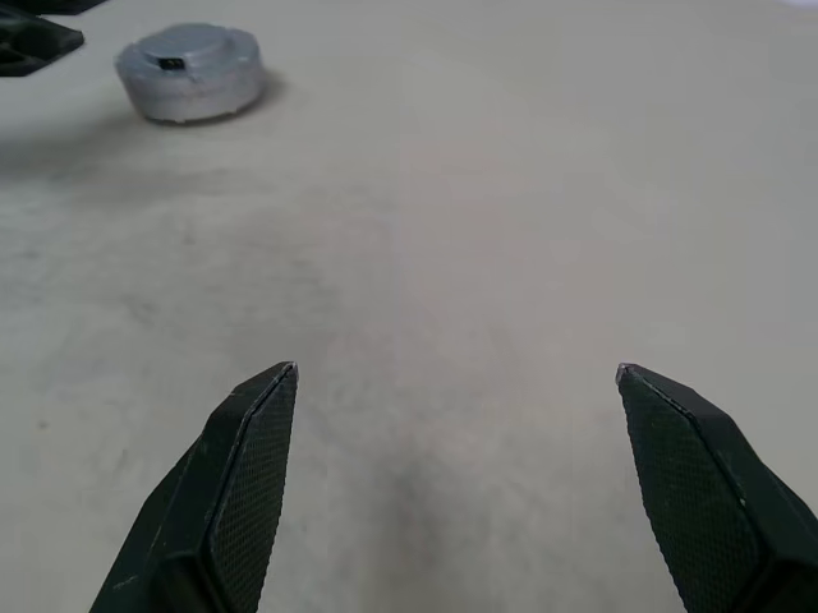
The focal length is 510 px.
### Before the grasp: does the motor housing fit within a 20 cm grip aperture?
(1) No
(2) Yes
(2)

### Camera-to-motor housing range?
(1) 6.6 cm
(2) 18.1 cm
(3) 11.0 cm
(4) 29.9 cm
(4)

